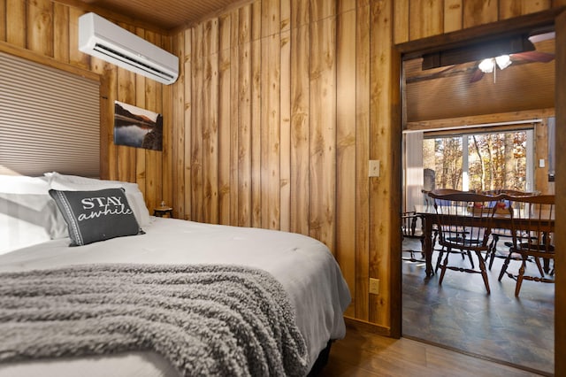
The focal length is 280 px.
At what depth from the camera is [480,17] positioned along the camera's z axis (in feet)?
5.60

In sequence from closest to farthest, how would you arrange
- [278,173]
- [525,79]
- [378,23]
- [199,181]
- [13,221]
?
1. [13,221]
2. [378,23]
3. [278,173]
4. [199,181]
5. [525,79]

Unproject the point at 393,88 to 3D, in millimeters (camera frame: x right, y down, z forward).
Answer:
(781, -707, 1968)

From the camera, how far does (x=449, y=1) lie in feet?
5.89

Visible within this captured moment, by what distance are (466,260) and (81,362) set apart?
14.9 ft

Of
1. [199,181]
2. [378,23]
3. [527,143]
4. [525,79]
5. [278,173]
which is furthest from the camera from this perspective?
[527,143]

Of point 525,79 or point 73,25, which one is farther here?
point 525,79

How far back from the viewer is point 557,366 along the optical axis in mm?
1583

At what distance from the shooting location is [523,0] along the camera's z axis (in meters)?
1.60

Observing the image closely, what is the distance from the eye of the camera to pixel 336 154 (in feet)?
7.21

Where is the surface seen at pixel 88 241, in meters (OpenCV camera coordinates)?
(-1.08, 0.29, 1.56)

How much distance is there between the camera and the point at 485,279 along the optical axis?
2.79 metres

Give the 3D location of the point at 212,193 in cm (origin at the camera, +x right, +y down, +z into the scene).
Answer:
(-72, 5, 285)

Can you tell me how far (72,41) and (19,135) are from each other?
92 cm

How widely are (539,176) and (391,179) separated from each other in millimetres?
5027

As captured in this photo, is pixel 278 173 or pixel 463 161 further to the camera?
pixel 463 161

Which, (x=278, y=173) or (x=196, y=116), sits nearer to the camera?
(x=278, y=173)

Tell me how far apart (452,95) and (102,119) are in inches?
224

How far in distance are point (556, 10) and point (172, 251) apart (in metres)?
2.43

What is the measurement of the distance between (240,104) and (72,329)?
233 centimetres

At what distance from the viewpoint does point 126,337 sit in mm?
614

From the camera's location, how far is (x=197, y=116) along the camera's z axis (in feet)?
9.64

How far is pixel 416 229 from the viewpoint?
607cm
